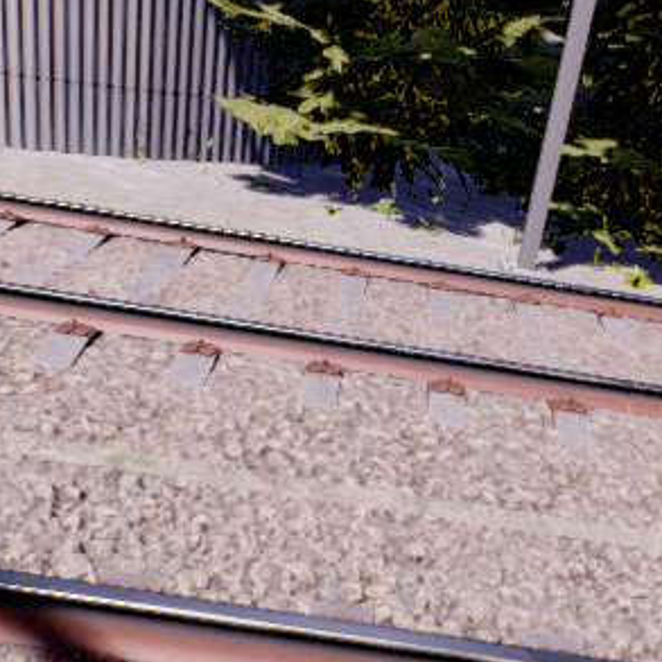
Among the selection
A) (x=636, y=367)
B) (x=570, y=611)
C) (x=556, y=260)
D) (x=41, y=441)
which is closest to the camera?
(x=570, y=611)

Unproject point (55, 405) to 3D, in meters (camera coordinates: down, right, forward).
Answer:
(0.39, -1.45, 4.10)

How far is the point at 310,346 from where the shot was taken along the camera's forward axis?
4665 millimetres

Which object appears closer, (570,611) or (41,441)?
(570,611)

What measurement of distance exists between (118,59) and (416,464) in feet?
28.6

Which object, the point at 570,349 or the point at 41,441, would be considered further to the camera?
the point at 570,349

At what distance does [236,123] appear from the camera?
11615mm

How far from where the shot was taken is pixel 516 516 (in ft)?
12.1

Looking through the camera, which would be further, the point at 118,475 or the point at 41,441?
the point at 41,441

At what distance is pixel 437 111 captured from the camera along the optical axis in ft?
30.8

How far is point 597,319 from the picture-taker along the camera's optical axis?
249 inches

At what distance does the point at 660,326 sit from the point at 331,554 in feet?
15.0

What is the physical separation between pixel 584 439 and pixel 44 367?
3201 mm

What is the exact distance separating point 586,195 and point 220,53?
5.84 meters

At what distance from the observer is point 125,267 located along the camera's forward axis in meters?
6.09

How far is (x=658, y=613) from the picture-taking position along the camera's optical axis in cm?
291

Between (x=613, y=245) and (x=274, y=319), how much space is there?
535cm

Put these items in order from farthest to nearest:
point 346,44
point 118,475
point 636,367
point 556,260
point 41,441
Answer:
1. point 346,44
2. point 556,260
3. point 636,367
4. point 41,441
5. point 118,475

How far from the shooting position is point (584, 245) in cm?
979

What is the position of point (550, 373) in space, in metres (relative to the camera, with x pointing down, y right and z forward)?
(0.27, 1.42, 4.50)

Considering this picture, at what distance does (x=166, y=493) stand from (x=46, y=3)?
8792 millimetres

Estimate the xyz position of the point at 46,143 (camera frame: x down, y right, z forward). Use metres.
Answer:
(-2.66, -3.93, 10.68)

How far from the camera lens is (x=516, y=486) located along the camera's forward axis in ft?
12.5
